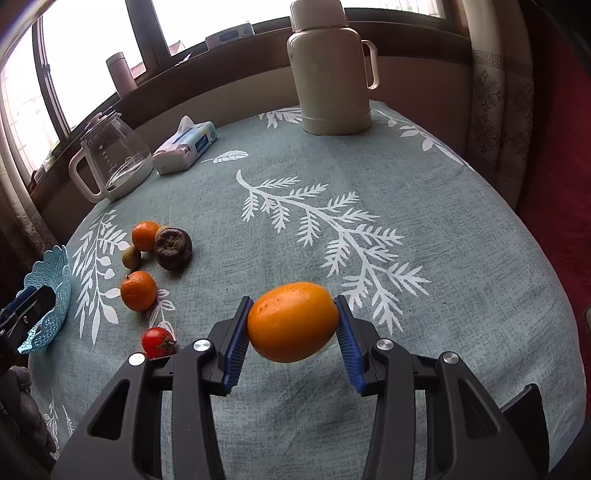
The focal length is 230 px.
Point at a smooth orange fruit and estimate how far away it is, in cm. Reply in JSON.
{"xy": [294, 319], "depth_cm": 9.0}
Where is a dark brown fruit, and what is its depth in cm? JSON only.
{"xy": [173, 245], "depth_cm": 20.5}
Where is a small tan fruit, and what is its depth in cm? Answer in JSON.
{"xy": [132, 255], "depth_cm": 22.2}
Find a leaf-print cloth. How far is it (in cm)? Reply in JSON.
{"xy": [378, 215], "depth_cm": 19.9}
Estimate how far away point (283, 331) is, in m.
0.088
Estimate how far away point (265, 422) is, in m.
0.107
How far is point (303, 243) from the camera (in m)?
0.195
